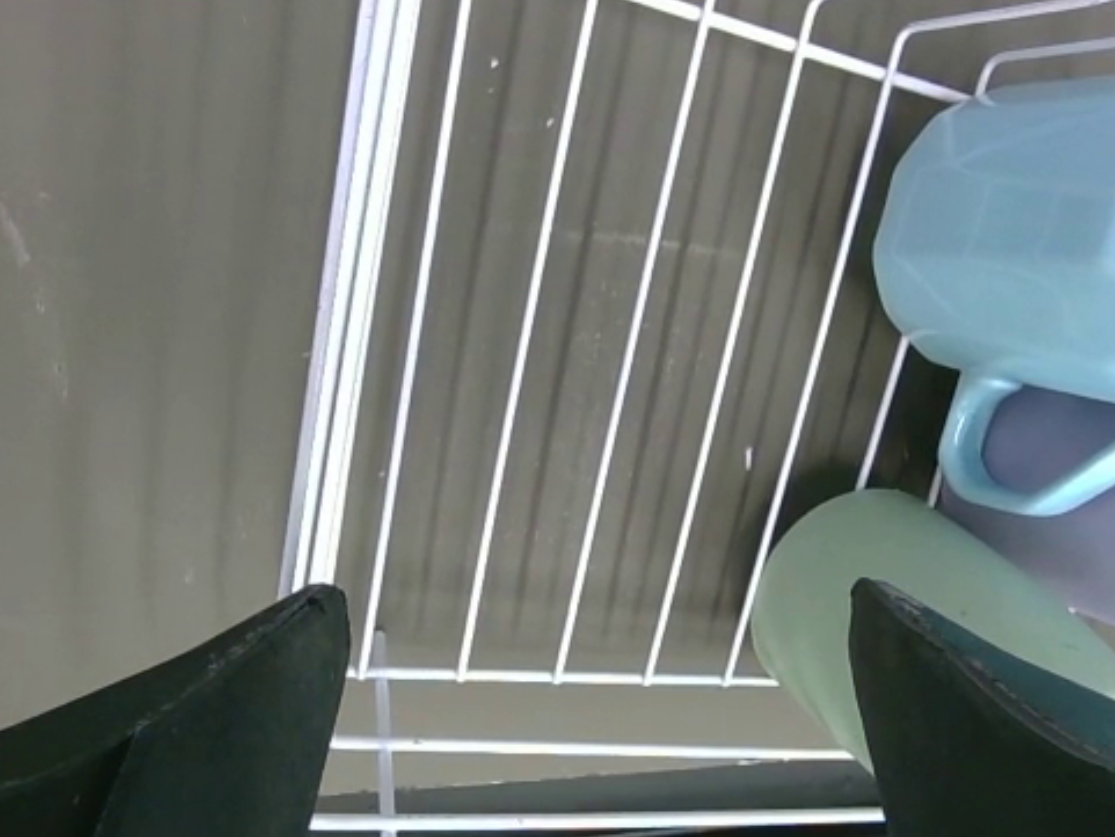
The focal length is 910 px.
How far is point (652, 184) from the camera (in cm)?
26.1
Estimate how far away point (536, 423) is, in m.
0.272
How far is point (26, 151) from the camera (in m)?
0.216
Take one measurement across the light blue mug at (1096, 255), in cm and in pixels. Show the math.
True span ~ 10.3 cm
Opposite edges: (1096, 79), (1096, 495)
Span in pixels = 495 - 79 = 416 px
